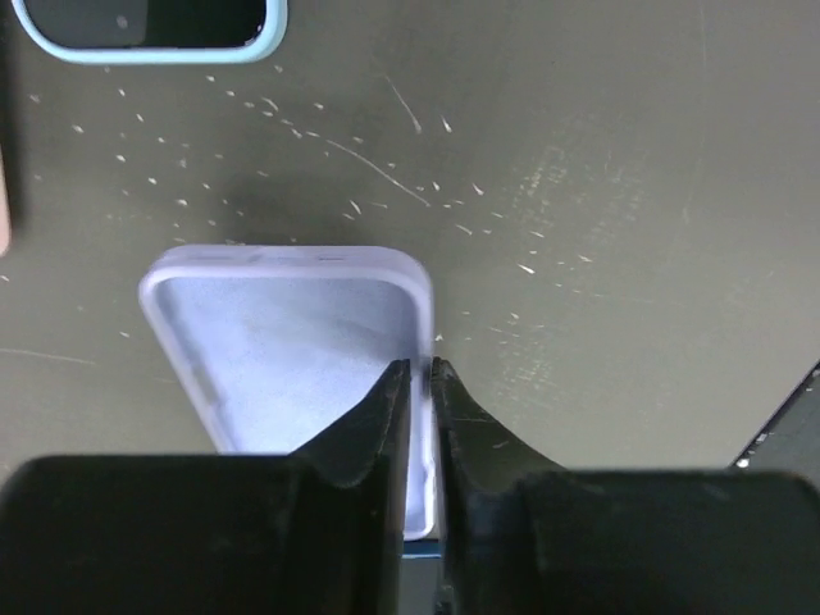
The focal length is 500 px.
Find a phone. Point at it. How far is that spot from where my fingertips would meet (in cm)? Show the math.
Where the fingertips would meet: pixel (419, 372), depth ≈ 14.9 cm
Phone: pixel (78, 31), depth ≈ 14.0 cm
Ahead = object depth - fingertip depth = 14.0 - 14.9 = -0.9 cm
Right of the fingertips ≈ -9.6 cm
Down from the fingertips ≈ -9.7 cm
Total distance = sqrt(ahead^2 + right^2 + down^2) = sqrt((-0.9)^2 + (-9.6)^2 + (-9.7)^2) = 13.7 cm
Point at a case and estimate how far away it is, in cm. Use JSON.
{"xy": [277, 338], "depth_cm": 16.2}
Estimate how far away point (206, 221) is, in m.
0.174
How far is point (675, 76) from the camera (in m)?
0.144
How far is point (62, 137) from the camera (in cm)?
16.5
